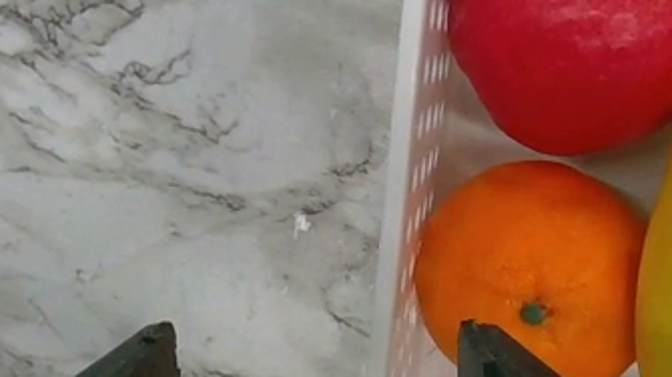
Laying a cloth over one half of the frame, left or right, which half leaves the red apple uncovered?
=> Left.
If the camera pans left, will the red apple drift toward the middle of the frame?
=> No.
In top-left-origin pixel coordinates, would checking whether the y of the red apple is below the y of the orange at (x=530, y=269) numerically return true?
=> Yes.
The orange at (x=530, y=269) sits toward which compass direction, east or west, if this photo was taken with the camera level and looking north?
=> East.
